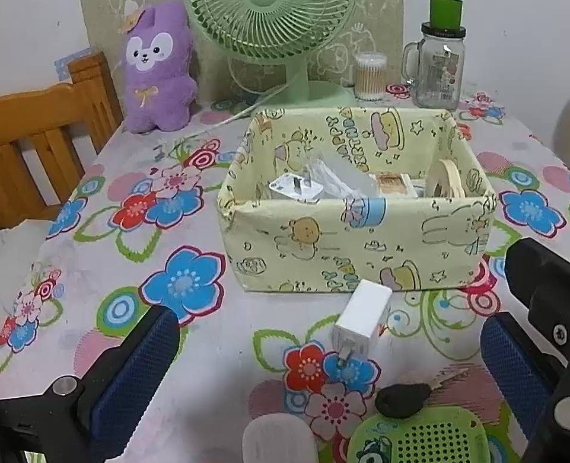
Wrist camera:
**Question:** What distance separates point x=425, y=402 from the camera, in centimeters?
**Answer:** Close to 22.1cm.

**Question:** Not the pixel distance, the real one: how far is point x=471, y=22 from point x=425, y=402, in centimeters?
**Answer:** Roughly 67.3cm in a straight line.

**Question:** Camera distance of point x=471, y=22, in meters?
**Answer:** About 0.554m.

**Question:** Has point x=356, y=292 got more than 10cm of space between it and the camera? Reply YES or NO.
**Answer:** YES

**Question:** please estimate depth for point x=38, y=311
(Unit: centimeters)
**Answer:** Close to 31.6cm.

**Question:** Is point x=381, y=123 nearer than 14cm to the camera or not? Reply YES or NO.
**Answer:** NO

